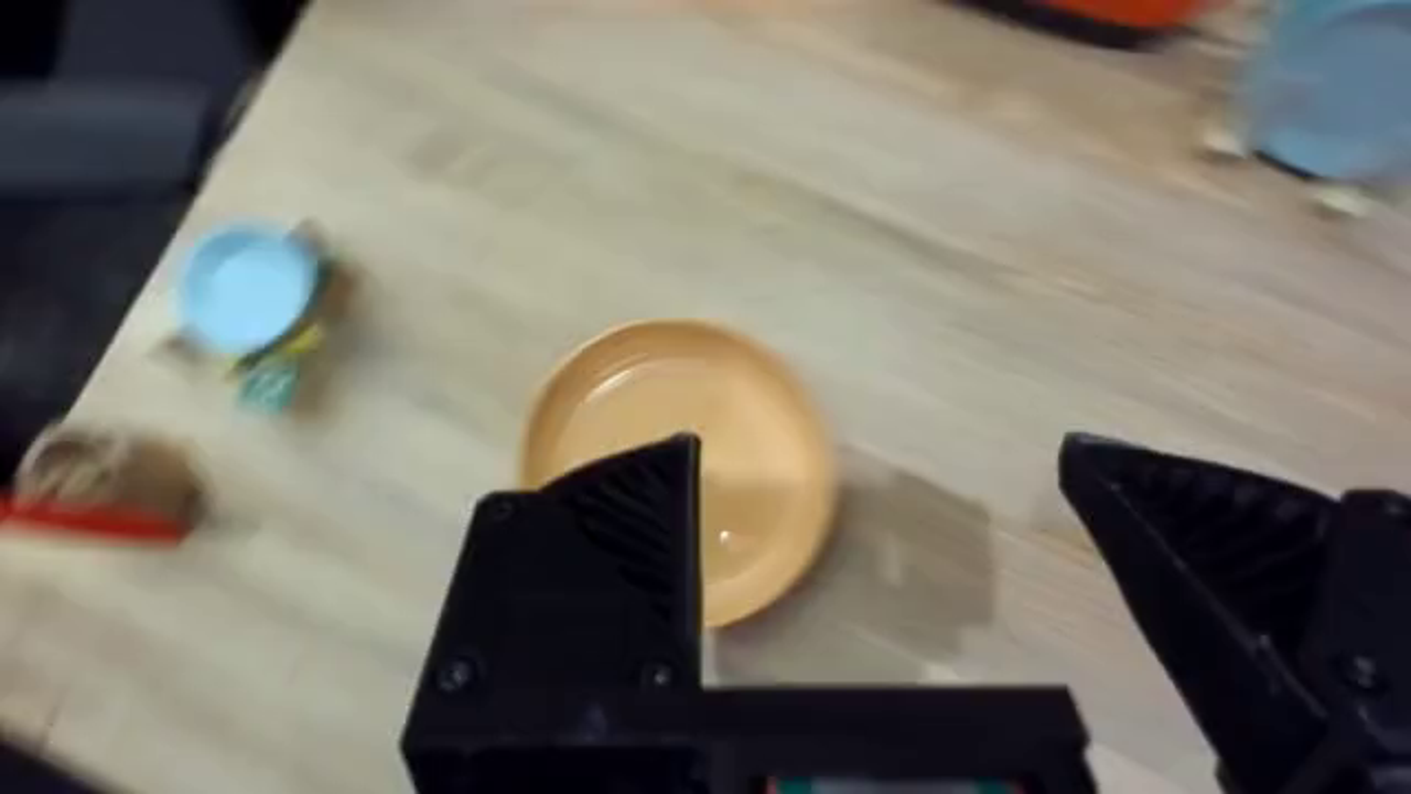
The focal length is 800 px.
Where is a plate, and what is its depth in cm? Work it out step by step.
Position in the image: (669, 376)
Endpoints: (570, 359), (818, 550)
Size in pixels = √((818 − 570)² + (550 − 359)²) = 313 px
Physical size ≈ 18.3 cm
Depth = focal length × physical size ÷ size in pixels = 800 × 18.3 ÷ 313 = 46.8 cm
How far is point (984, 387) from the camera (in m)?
0.484
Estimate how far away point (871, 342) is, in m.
0.494
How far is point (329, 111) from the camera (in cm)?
55.2
